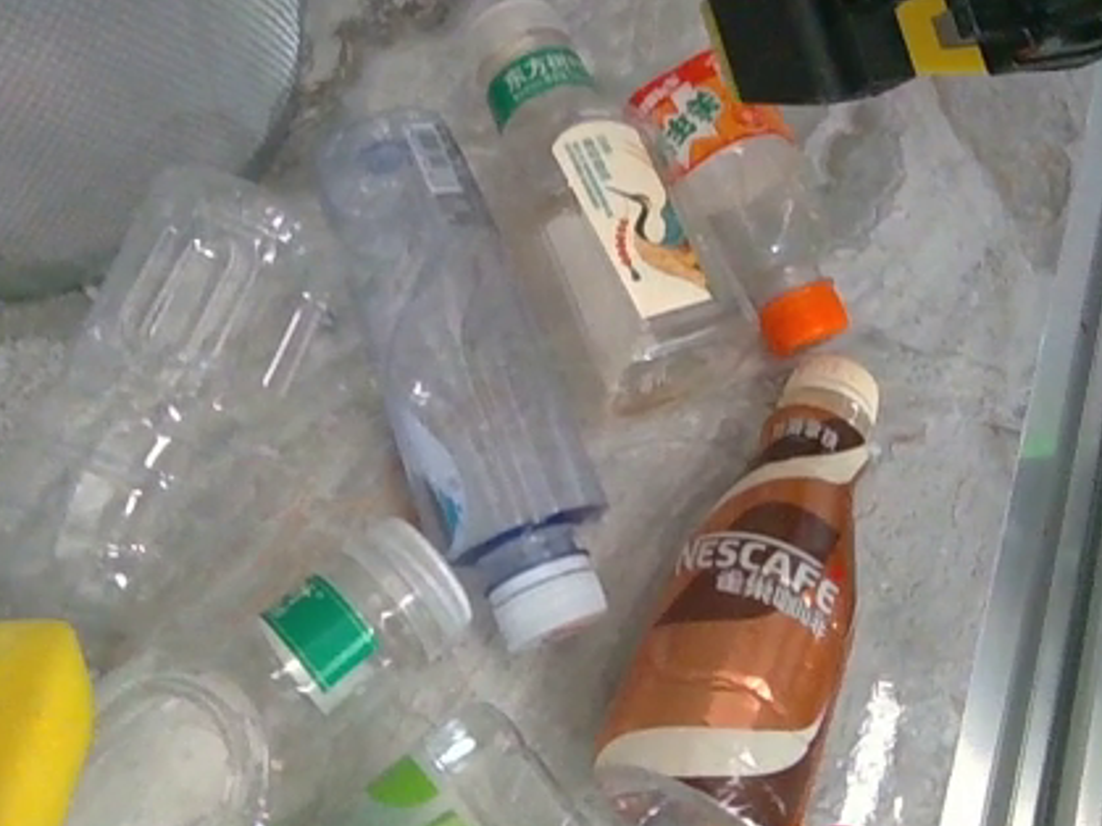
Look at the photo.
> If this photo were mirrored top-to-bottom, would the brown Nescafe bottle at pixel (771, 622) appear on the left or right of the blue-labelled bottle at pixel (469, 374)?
right
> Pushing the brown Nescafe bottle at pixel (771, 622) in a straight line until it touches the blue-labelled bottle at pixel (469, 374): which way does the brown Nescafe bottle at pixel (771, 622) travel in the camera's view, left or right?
left
